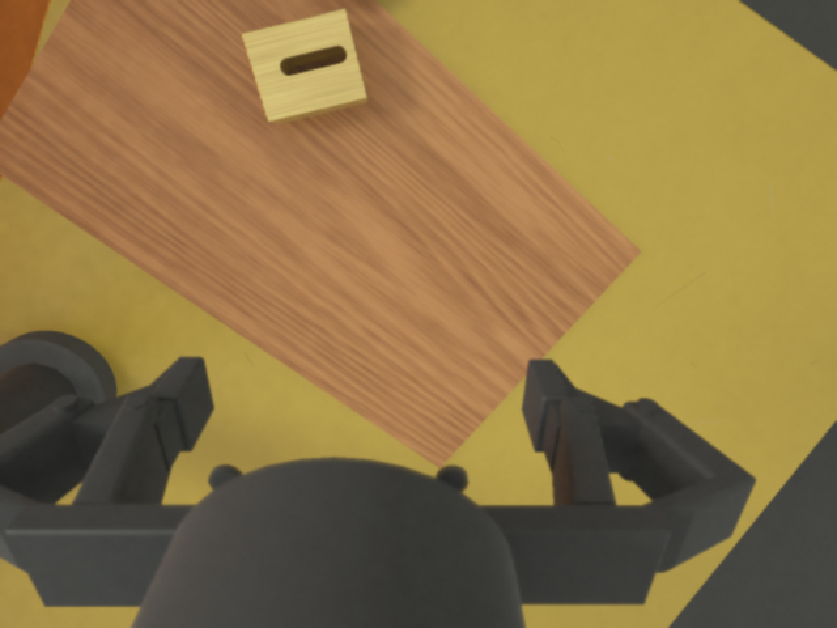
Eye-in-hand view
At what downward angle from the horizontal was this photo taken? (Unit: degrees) 71
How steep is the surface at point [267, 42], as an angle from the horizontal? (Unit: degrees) 0
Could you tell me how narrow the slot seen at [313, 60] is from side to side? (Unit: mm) 10
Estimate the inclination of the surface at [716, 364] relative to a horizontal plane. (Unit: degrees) 0
